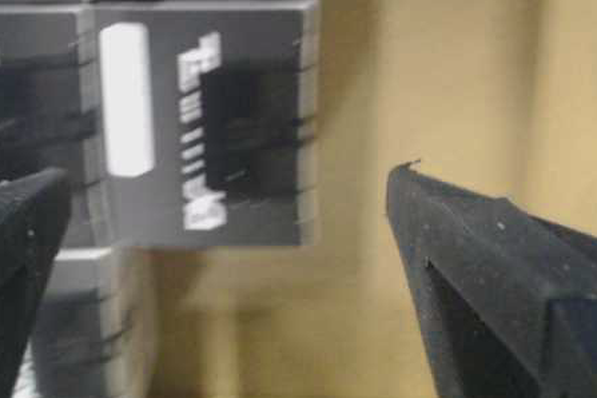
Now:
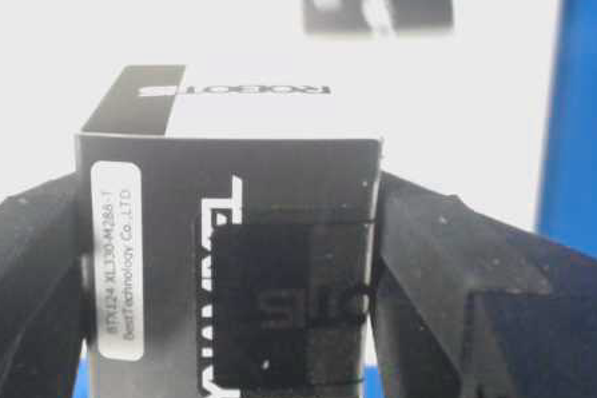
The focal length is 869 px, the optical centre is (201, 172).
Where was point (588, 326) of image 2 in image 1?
on the gripper
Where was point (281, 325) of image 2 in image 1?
out of view
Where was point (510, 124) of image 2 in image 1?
out of view
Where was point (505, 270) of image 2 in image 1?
on the gripper
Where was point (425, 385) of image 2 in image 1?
on the gripper
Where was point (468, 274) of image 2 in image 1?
on the gripper
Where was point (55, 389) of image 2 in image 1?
on the gripper
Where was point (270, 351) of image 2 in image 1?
out of view
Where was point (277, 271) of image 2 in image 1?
out of view
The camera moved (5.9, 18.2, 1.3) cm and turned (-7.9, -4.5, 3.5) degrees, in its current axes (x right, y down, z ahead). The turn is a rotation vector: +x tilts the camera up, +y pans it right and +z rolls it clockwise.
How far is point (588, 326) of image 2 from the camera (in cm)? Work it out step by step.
Match in image 1: it moves with the camera, so can't triangulate
Estimated depth ≈ 8.7 cm
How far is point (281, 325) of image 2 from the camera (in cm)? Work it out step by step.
Match in image 1: out of view, so can't triangulate
Estimated depth ≈ 13.9 cm
